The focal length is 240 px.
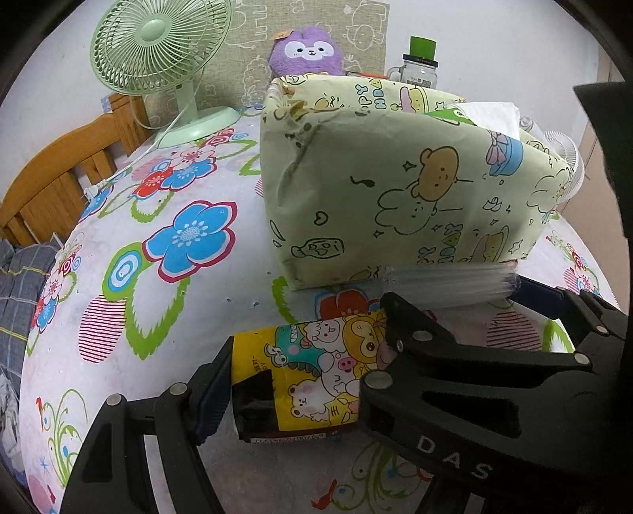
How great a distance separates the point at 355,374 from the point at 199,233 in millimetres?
155

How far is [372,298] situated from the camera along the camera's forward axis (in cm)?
13.9

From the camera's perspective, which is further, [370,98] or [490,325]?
[370,98]

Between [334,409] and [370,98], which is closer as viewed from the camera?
[334,409]

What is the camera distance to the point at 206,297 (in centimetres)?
13.9

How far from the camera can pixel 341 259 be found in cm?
11.2

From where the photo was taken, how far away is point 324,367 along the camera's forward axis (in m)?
0.094

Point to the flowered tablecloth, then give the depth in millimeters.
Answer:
(158, 277), 148 millimeters

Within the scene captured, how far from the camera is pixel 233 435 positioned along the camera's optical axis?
9.3cm

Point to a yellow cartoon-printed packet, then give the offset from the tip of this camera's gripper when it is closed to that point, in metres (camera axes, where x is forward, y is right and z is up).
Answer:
(317, 376), offset (-0.038, -0.001, -0.005)

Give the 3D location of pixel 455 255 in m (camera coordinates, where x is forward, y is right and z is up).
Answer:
(0.128, 0.081, 0.013)

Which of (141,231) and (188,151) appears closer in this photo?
(141,231)

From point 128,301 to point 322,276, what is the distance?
14.1 centimetres

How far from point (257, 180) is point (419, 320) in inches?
7.86

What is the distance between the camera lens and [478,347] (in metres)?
0.063

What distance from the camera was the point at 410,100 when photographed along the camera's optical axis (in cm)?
17.4

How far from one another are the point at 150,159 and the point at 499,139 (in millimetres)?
427

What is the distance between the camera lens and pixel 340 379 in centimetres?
9.1

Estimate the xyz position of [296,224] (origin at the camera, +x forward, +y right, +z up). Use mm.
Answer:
(92, -9, 20)
